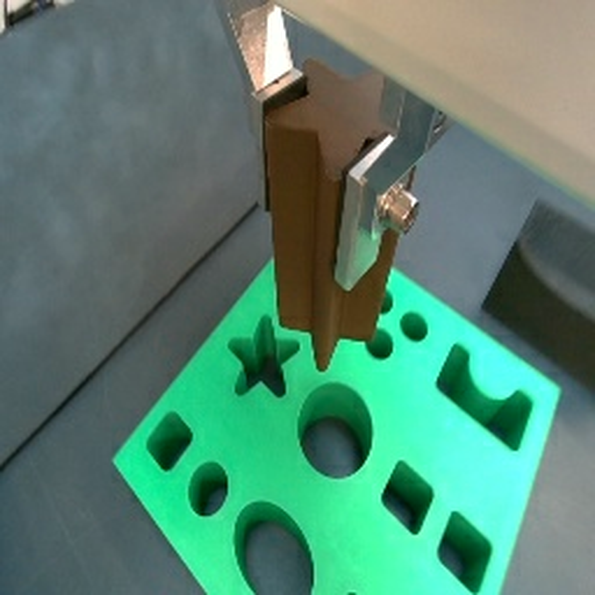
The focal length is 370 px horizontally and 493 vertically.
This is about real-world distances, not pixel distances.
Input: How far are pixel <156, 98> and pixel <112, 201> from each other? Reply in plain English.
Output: About 0.089 meters, straight-line.
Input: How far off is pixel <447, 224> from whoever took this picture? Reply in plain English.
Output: Approximately 0.406 meters.
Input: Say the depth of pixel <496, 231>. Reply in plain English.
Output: Close to 0.399 meters.
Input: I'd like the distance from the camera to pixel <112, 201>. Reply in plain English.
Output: Estimated at 0.336 meters.
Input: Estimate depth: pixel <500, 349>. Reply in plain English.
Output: Approximately 0.279 meters.
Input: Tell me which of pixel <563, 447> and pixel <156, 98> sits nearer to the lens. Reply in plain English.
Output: It looks like pixel <563, 447> is nearer.
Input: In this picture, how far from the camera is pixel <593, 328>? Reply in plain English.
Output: Around 0.286 meters.
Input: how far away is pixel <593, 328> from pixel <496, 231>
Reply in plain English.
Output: It comes to 0.136 meters.
